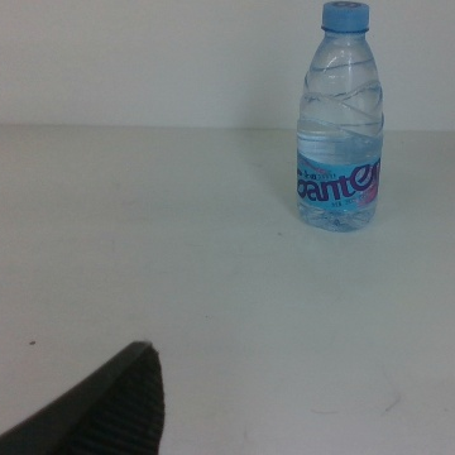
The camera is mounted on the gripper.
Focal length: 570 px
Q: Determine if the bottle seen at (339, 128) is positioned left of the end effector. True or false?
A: False.
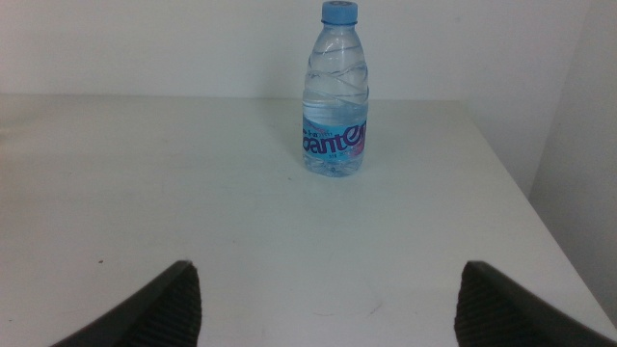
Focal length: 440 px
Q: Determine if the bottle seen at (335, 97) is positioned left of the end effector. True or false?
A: False.
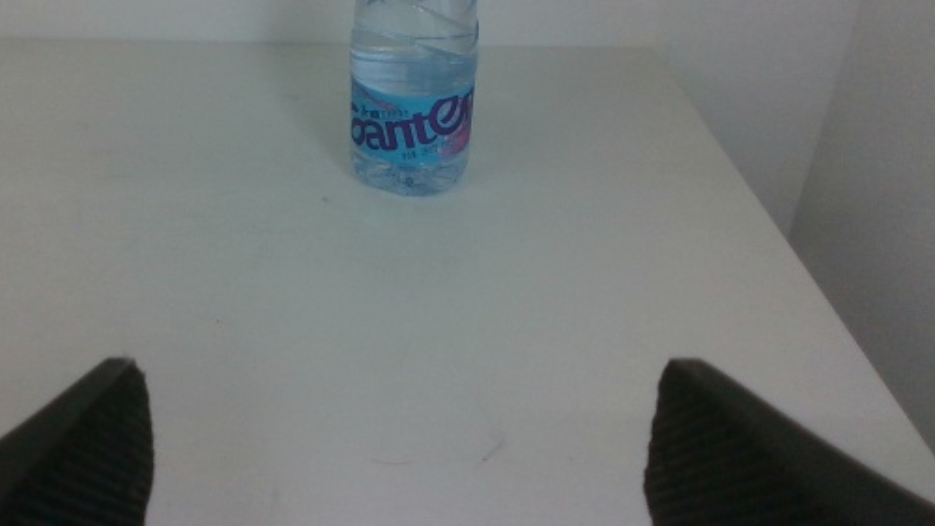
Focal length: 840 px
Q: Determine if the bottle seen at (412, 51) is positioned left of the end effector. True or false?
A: False.
